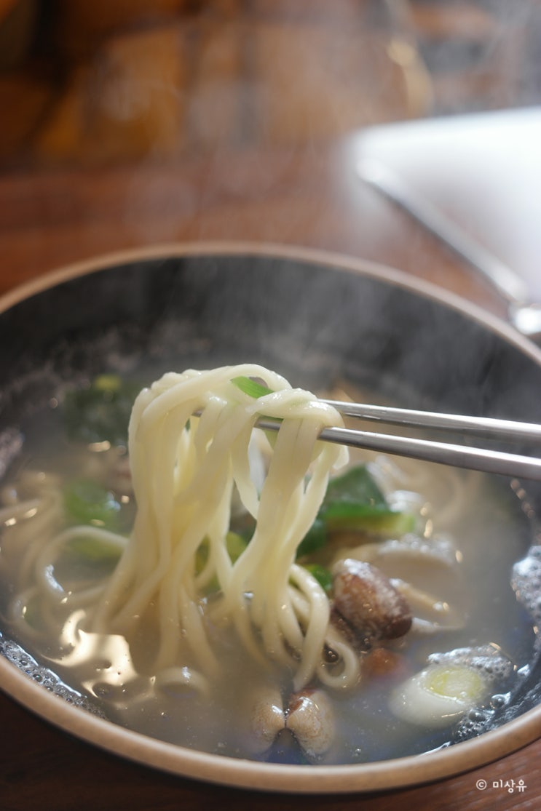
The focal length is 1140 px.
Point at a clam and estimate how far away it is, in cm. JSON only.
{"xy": [290, 718], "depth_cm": 37.0}
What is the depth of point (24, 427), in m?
0.467
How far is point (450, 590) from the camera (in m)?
0.432
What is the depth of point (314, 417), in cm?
36.7
